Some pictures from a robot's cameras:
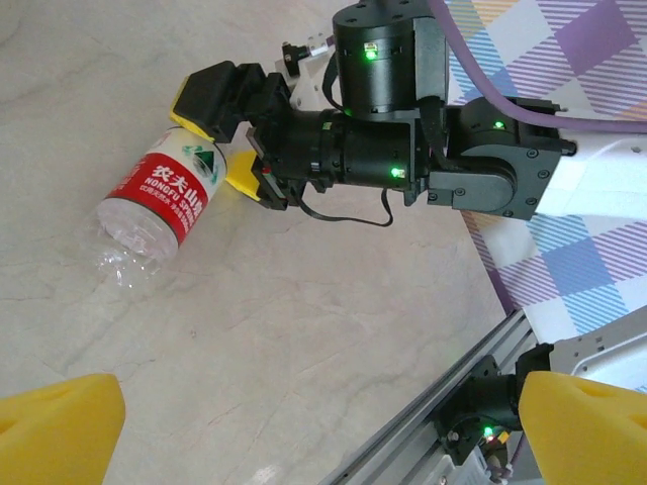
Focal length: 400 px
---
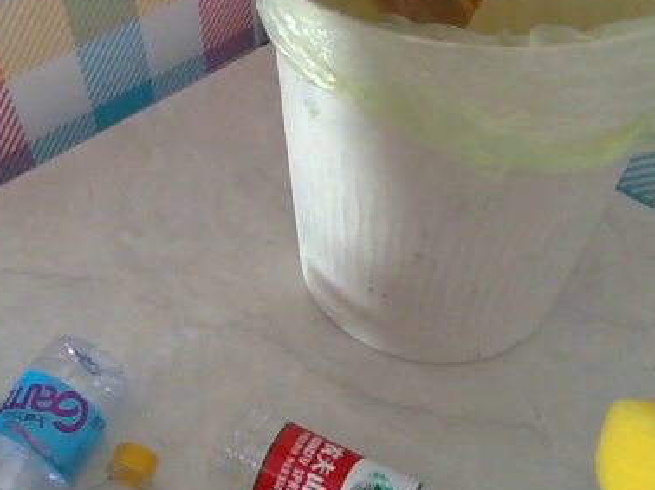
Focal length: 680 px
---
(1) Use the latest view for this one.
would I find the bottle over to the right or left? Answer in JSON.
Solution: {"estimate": "left"}
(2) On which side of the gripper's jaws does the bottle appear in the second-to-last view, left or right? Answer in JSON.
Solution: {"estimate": "left"}
